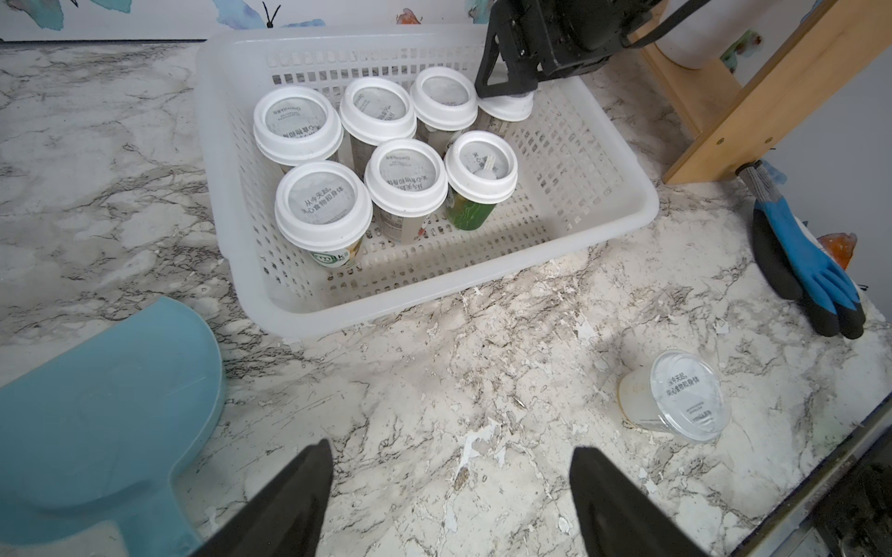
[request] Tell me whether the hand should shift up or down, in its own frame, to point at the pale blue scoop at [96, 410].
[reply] It's down.
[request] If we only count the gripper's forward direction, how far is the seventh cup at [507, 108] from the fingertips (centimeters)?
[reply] 29.7 centimeters more.
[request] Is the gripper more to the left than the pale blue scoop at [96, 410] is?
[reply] no
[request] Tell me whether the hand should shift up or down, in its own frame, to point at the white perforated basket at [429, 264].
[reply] It's down.
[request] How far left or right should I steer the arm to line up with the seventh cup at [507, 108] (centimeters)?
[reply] My estimate is 5.9 centimeters right.
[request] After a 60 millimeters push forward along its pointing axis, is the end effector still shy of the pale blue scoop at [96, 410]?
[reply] yes
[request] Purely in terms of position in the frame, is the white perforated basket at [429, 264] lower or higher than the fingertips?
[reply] The white perforated basket at [429, 264] is higher in the frame.
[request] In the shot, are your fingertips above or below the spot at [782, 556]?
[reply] The fingertips appear above the spot at [782, 556] in the shot.
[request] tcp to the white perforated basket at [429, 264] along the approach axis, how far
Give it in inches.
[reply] Approx. 9.5 inches.
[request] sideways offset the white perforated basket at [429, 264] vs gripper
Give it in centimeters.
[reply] Around 2.1 centimeters left.
